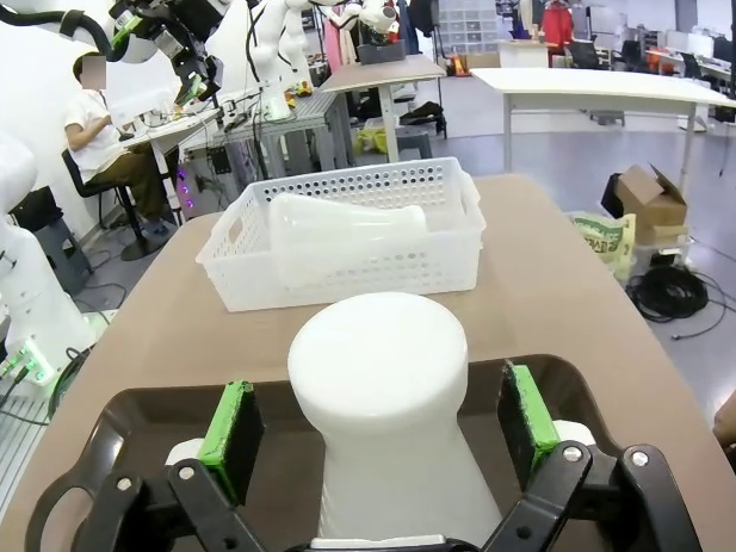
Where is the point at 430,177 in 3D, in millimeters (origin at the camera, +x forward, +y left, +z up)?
(558, -81, 130)

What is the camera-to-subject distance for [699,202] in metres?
2.212

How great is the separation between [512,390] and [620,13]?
698.9cm

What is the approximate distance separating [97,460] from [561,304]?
43.4cm

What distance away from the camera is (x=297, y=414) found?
313 millimetres

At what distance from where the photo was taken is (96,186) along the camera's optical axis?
2.318 m

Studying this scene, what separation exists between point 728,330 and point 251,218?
5.885ft

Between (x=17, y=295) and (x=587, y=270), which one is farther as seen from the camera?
(x=17, y=295)

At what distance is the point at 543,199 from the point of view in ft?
1.900

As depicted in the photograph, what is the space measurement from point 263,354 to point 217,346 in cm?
5.7

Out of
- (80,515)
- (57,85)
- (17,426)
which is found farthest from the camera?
(57,85)

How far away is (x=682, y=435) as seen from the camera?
23.7 centimetres

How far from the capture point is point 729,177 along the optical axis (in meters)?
2.476

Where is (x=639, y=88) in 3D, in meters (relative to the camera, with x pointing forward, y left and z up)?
(1.381, -1.082, 0.756)

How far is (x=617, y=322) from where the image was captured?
349mm

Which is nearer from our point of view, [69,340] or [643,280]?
[69,340]

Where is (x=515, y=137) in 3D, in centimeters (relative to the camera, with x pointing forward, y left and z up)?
(359.8, -131.7, 124.1)

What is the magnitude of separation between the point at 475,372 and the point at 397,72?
2123 millimetres

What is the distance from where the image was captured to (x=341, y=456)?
0.364 feet

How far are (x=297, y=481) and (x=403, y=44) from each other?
2.871 meters

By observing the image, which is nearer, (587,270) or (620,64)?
(587,270)

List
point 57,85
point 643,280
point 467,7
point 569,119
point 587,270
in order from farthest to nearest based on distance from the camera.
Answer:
point 467,7 > point 569,119 > point 57,85 > point 643,280 > point 587,270

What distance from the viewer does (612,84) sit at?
1.458 meters
